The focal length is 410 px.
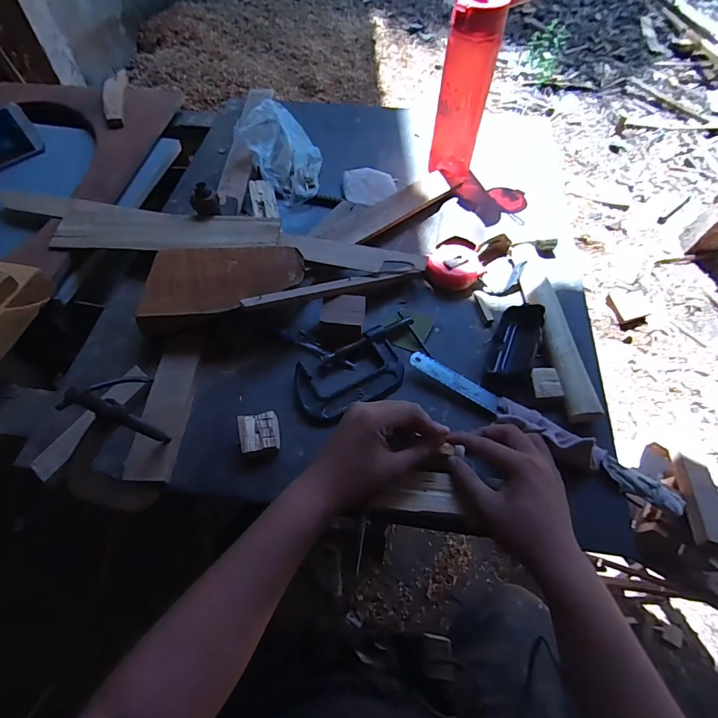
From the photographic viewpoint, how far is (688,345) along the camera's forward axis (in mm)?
1472

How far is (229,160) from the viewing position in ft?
2.32

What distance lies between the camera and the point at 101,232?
579 mm

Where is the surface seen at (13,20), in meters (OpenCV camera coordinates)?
(-0.803, -0.782, 0.934)

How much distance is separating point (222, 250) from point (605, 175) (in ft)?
6.75

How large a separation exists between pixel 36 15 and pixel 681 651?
215.8 cm

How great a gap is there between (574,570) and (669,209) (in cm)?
200.6

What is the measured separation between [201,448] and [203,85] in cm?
186.5

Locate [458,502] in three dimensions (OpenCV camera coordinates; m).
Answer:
(0.095, 0.139, 0.395)

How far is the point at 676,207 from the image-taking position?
1808mm

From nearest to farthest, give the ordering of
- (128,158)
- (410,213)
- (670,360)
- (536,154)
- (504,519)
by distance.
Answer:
1. (504,519)
2. (410,213)
3. (128,158)
4. (670,360)
5. (536,154)

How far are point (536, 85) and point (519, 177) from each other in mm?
753

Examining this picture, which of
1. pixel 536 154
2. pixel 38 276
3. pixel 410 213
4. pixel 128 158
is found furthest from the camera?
pixel 536 154

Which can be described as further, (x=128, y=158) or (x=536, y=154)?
(x=536, y=154)

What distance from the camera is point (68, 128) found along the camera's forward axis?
72.0 centimetres

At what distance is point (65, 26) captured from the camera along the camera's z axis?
1.34 metres

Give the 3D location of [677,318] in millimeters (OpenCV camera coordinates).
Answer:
(1146, -144, 1524)

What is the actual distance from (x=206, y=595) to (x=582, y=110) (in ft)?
8.79

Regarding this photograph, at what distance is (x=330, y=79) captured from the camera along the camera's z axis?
2063 millimetres

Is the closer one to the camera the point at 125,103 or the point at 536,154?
the point at 125,103

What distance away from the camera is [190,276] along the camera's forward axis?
19.65 inches

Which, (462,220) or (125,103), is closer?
(462,220)

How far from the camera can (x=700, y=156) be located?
2.04 meters
